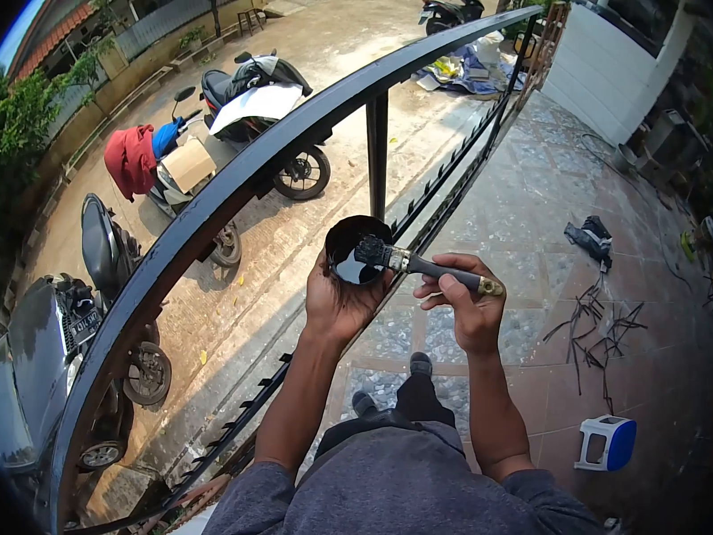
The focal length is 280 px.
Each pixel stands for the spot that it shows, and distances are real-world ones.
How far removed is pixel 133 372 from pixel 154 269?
7.019 ft

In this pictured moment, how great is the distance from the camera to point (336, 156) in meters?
2.112

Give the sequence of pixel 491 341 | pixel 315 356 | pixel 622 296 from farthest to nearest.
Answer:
pixel 622 296, pixel 315 356, pixel 491 341

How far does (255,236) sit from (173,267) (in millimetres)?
1805

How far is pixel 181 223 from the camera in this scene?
23.8 centimetres

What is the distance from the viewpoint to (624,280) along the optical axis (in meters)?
1.173

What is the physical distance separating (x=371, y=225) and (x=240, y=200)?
162mm

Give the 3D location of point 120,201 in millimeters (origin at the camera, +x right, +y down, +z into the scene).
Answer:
(-2607, -688, 2116)

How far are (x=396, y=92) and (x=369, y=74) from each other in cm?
256.9

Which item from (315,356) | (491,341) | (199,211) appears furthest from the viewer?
(315,356)

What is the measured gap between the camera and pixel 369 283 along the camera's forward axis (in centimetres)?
36.2

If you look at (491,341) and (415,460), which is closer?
(491,341)

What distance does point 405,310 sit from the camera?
1.500 m

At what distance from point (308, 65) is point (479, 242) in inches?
109.61

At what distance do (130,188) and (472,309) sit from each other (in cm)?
177.5

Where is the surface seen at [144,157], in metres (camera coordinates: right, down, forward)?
(-1.216, -0.611, 1.119)

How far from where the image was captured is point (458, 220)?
1708mm

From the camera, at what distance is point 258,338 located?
1.600m

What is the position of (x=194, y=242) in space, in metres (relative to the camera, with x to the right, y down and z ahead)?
(-0.164, -0.024, 0.242)

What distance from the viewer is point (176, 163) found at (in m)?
1.189

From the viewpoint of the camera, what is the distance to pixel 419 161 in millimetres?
2010

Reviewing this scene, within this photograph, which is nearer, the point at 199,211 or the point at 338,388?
the point at 199,211
